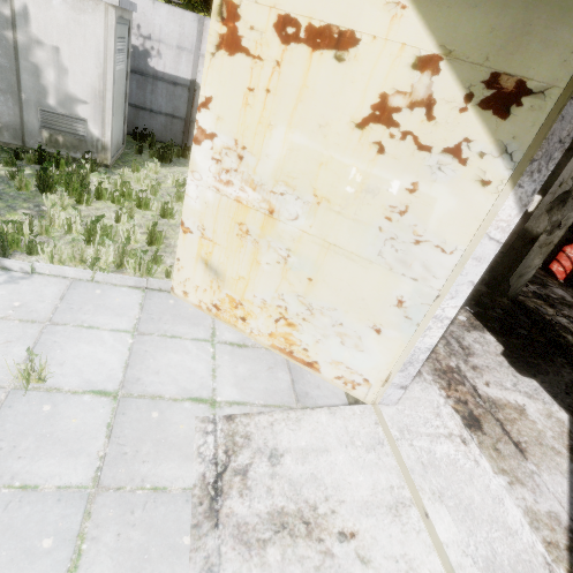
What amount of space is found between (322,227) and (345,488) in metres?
2.41

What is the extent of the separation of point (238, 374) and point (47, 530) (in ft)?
7.70

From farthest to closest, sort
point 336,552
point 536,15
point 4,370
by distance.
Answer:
point 4,370
point 336,552
point 536,15

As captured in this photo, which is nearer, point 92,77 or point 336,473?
point 336,473

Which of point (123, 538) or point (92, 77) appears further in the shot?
point (92, 77)

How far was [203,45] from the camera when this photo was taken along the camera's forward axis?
36.6 feet

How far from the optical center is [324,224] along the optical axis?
140 inches

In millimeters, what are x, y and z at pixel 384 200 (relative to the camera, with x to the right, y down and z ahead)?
(837, -742, 3266)

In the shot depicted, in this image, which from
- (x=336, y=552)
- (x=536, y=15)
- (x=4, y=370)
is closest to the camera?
(x=536, y=15)

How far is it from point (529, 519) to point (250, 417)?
9.12 feet

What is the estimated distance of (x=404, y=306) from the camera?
11.6 feet

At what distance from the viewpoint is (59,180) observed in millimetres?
7174

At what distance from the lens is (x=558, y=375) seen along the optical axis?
19.6 ft

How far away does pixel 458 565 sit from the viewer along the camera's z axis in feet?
9.55

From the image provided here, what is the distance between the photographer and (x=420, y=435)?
157 inches

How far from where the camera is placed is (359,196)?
334cm

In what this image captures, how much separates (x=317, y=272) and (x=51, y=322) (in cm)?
324

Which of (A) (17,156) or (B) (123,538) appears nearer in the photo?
(B) (123,538)

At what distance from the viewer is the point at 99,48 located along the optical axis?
7733 mm

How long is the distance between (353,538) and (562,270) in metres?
10.4

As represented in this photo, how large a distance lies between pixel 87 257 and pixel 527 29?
5.74 metres

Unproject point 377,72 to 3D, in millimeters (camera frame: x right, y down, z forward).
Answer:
(694, -1653, 2948)

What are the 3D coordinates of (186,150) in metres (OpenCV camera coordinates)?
(-3.42, -4.57, 12.43)
